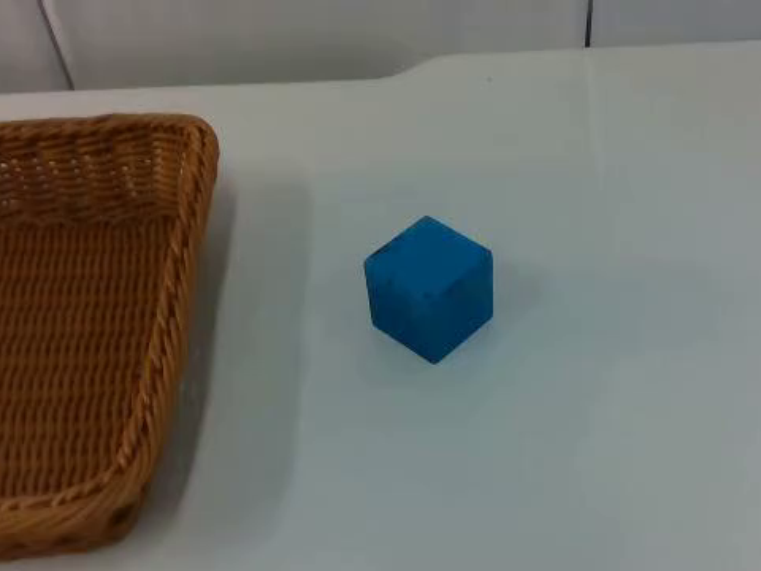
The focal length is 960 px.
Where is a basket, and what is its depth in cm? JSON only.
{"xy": [70, 221], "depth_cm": 60.8}
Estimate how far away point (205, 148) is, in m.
0.56
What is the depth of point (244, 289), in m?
0.57
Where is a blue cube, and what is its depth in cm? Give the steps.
Position in the image: (430, 276)
Endpoints: (379, 329), (479, 246)
Size in the image = √((479 − 379)² + (329 − 246)²) = 130 px
Real size ≈ 7.4 cm
Depth = focal length × real size ÷ size in the image = 960 × 7.4 ÷ 130 = 54.6 cm
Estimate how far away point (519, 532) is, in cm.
45.3
